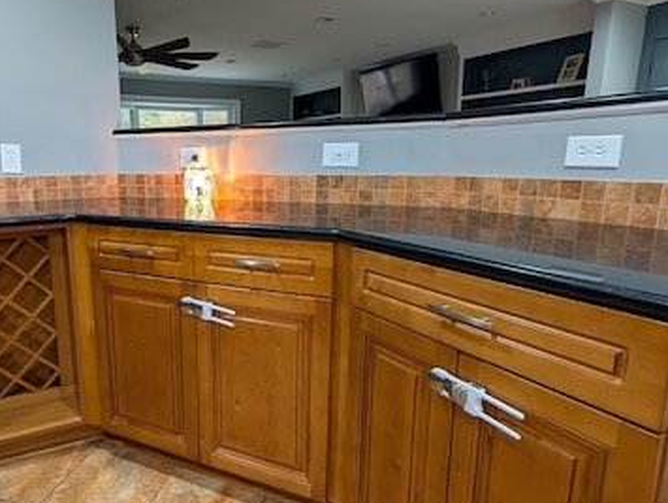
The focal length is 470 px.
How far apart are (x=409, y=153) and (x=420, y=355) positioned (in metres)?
0.81

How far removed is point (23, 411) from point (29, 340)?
271mm

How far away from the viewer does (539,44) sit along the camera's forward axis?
5.48m

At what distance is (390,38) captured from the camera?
18.9 ft

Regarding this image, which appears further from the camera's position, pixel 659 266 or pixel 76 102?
pixel 76 102

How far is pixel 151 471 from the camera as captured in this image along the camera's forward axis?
153 cm

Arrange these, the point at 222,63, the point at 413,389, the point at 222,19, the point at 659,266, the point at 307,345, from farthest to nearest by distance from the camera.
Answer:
the point at 222,63 → the point at 222,19 → the point at 307,345 → the point at 413,389 → the point at 659,266

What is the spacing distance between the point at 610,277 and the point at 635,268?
10cm

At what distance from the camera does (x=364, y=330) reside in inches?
46.6

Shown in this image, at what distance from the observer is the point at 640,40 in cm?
512

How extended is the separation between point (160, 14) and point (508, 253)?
4.29 m

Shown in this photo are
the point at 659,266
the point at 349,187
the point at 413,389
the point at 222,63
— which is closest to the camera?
the point at 659,266

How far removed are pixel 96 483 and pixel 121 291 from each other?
645 millimetres

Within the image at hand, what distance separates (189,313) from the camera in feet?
4.45

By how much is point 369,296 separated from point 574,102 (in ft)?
2.40

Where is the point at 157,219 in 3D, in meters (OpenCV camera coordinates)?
(-0.54, -0.10, 1.33)

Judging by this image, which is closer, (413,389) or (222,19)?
(413,389)

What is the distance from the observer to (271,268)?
126 cm

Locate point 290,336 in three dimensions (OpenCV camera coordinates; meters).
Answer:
(-0.13, 0.23, 1.30)

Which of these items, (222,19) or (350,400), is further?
(222,19)

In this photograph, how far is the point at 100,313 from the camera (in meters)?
1.48

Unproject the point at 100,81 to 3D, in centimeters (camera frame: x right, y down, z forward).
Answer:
(-103, -75, 190)

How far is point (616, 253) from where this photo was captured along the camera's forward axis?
3.30 feet
